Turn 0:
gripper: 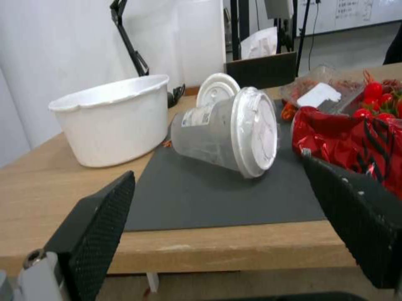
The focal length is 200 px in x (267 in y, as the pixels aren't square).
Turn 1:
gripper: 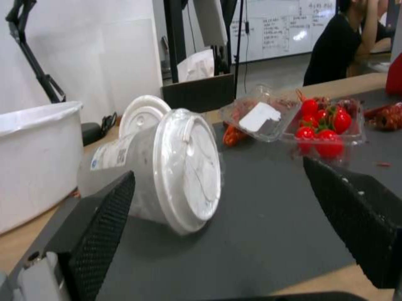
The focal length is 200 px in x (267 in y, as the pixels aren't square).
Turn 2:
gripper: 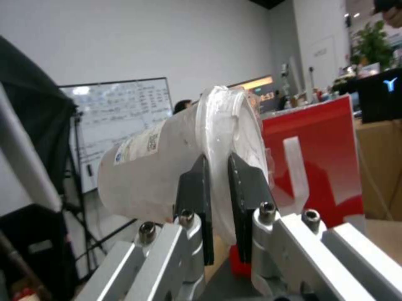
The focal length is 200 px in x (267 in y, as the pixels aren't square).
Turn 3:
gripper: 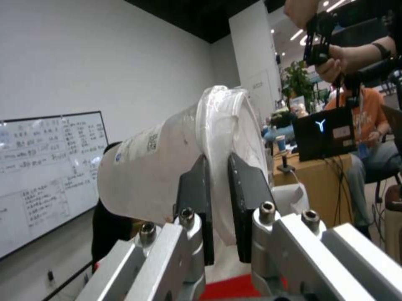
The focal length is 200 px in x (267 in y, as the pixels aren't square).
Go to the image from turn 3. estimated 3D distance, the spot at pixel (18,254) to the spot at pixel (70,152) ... 85 cm.
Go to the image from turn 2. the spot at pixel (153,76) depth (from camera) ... 296 cm.
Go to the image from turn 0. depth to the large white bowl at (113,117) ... 32 cm.
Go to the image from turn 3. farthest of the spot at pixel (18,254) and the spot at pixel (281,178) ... The spot at pixel (18,254).
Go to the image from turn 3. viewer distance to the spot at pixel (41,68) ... 221 cm.
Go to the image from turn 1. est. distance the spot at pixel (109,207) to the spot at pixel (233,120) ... 27 cm.
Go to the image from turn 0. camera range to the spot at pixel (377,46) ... 242 cm.
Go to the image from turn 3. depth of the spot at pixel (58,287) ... 214 cm.
